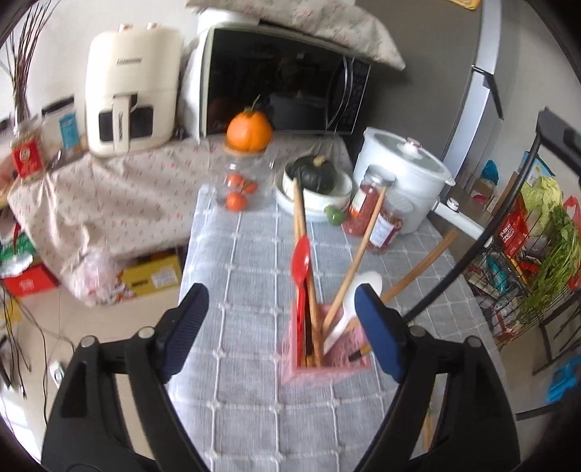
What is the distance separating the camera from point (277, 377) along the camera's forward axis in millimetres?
230

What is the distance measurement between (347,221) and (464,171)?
0.545m

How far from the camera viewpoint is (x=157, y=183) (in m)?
0.461

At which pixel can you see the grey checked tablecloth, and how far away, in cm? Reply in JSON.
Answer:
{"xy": [247, 275], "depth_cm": 33.5}

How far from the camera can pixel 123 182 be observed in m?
0.403

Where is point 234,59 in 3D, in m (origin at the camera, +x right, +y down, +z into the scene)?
(-0.089, -0.326, 0.332)

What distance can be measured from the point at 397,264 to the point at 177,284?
597mm

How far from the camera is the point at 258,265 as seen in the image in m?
0.355

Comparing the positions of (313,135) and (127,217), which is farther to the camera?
(313,135)

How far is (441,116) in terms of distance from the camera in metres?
0.485

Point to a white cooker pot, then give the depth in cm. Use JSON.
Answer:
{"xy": [399, 174], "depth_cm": 38.0}

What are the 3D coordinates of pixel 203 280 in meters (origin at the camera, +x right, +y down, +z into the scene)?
(-0.116, 0.076, 0.315)

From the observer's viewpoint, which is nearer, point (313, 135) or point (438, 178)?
point (438, 178)

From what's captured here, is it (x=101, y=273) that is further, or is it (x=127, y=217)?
(x=127, y=217)

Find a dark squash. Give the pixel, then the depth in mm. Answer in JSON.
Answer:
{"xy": [313, 174], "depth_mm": 420}

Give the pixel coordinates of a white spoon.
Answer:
[350, 300]

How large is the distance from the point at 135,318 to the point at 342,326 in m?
0.595

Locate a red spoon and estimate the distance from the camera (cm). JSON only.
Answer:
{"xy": [301, 260], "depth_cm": 18.2}

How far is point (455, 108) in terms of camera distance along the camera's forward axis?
0.435m

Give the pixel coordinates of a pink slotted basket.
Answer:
[326,357]

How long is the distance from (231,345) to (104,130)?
47.4cm

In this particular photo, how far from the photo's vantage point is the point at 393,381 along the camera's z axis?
23.2 centimetres

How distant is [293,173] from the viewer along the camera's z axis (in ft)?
1.419
